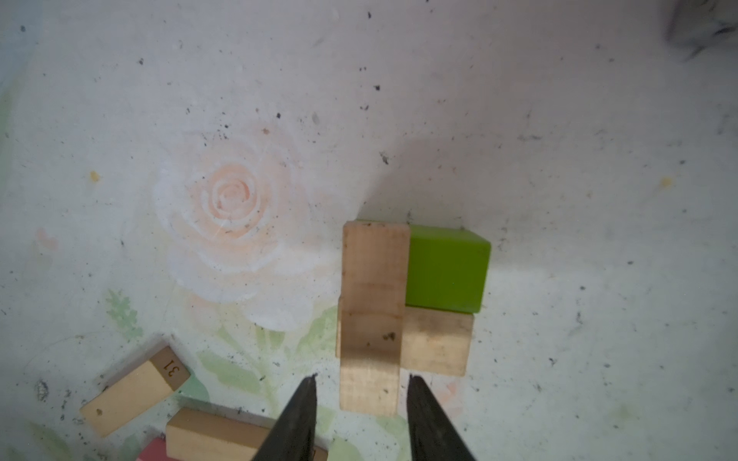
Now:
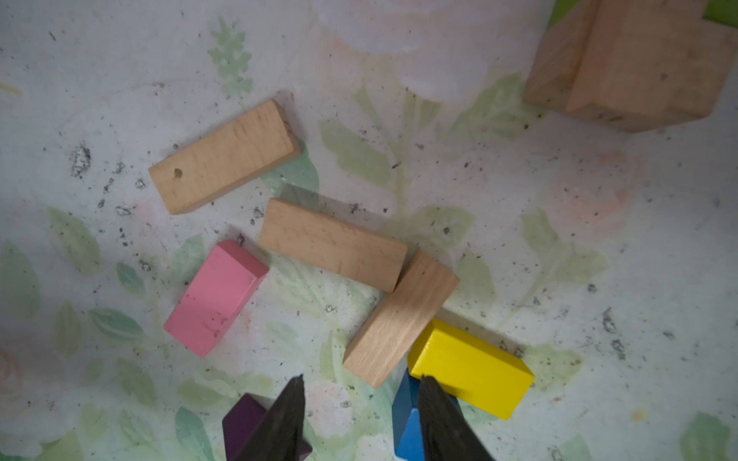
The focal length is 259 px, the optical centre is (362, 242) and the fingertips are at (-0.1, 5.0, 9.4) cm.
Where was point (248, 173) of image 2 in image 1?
[147, 408]
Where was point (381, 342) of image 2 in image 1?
out of view
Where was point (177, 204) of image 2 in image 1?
[105, 431]
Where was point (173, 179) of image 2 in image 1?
[97, 415]
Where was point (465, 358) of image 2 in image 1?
out of view
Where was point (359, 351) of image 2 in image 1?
out of view
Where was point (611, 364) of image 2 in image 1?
out of view
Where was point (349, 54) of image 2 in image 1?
[206, 304]
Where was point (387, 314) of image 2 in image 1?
out of view
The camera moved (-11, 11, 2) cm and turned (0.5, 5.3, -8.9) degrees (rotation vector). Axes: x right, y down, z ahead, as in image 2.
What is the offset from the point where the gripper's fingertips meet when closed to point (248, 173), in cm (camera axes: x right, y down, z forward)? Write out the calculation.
Match in image 1: (147, 408)
Lens distortion: small, but non-square pixels can throw off triangulation
Estimated depth ≈ 13.1 cm
Right of the camera ≈ -5.8 cm
Down from the camera ≈ -3.3 cm
Offset = (right, down, depth) - fingertips = (-5.8, -3.3, 13.1) - (-0.1, 5.0, 9.4) = (-5.7, -8.3, 3.7) cm
Would the fingertips close on that exact spot? no
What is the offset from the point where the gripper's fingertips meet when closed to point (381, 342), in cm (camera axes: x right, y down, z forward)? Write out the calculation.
Match in image 1: out of view, so can't triangulate
Estimated depth ≈ 14.3 cm
Right of the camera ≈ 1.1 cm
Down from the camera ≈ 5.2 cm
Offset = (right, down, depth) - fingertips = (1.1, 5.2, 14.3) - (-0.1, 5.0, 9.4) = (1.2, 0.2, 4.9) cm
Would the fingertips close on that exact spot? no
